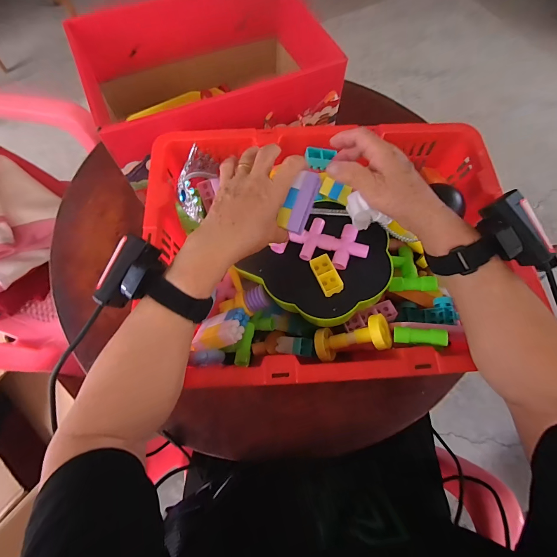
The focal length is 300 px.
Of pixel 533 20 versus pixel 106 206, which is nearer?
pixel 106 206

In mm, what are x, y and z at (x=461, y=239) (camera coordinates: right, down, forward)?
(173, -37, 283)

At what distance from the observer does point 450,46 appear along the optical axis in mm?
1337

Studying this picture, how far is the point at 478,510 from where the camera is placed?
1.270ft

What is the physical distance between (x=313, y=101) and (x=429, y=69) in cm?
127.7

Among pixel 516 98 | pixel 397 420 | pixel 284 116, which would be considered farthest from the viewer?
pixel 516 98

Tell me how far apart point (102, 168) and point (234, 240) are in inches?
18.58

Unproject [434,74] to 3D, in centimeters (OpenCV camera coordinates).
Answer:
(71.4, -93.3, 137.3)

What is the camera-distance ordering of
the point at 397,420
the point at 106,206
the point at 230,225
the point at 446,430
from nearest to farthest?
the point at 230,225
the point at 397,420
the point at 106,206
the point at 446,430

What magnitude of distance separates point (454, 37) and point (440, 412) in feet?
5.152

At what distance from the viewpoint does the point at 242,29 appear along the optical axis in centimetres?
58.7

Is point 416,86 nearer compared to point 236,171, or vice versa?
point 236,171

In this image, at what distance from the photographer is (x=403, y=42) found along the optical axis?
1.415 metres

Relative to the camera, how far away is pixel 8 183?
57.4 cm

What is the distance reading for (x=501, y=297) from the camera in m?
0.281

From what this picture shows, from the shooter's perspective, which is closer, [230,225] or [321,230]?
[230,225]

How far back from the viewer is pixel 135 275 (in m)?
0.272

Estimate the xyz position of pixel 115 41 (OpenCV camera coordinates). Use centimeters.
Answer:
(-28.6, -41.5, 52.7)

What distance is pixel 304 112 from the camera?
1.668ft

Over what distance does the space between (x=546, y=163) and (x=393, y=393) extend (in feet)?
4.945

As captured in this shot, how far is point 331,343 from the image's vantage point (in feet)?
1.333

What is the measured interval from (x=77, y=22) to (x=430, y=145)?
0.595m

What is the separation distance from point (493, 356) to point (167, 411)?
12.37 inches
